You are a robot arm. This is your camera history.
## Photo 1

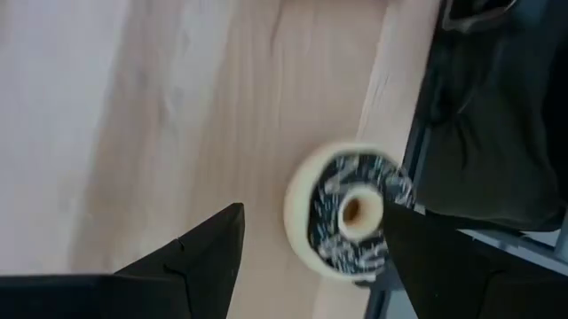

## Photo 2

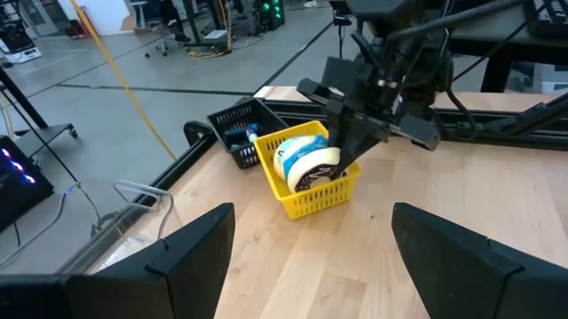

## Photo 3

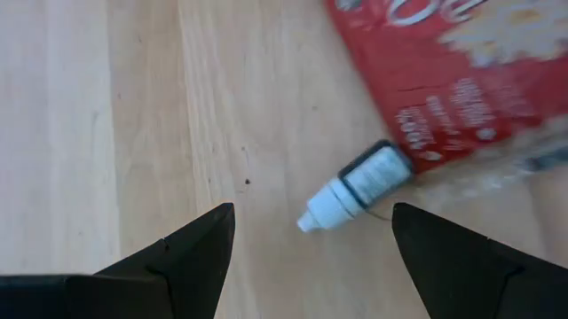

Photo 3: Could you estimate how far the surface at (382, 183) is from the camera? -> 108mm from the camera.
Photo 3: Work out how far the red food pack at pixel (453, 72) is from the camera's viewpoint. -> It's 103mm away.
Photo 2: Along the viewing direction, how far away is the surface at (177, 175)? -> I'd estimate 508mm.
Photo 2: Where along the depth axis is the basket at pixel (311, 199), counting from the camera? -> The basket at pixel (311, 199) sits about 366mm away.
